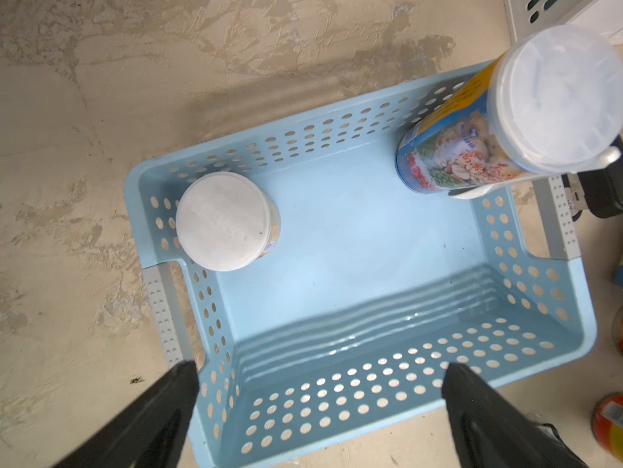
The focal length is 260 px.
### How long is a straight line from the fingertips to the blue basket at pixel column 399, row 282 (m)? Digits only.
0.18

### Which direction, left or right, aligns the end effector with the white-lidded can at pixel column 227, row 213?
left

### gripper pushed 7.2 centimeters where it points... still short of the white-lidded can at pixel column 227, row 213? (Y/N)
Y

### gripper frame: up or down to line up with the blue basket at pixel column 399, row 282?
down

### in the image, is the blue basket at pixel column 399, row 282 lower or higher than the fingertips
higher

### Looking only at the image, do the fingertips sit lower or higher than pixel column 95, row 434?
higher

